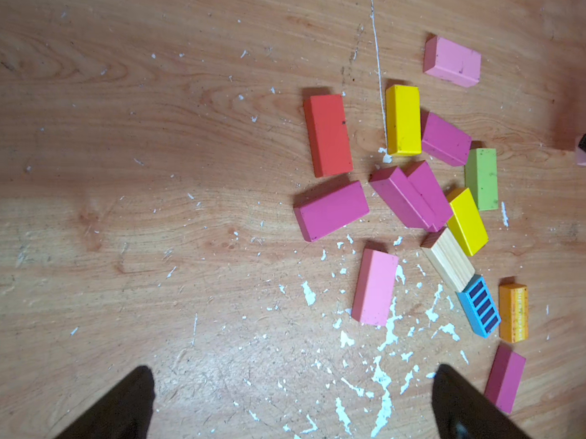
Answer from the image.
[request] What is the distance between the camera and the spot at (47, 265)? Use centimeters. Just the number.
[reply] 17.4
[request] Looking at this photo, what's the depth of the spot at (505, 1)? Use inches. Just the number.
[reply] 12.6
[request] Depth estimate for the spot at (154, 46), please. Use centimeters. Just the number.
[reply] 19.4
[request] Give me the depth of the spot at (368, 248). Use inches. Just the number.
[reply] 10.1
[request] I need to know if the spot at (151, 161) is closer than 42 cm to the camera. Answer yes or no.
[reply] yes
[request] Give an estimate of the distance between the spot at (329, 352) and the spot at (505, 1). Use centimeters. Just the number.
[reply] 40.7
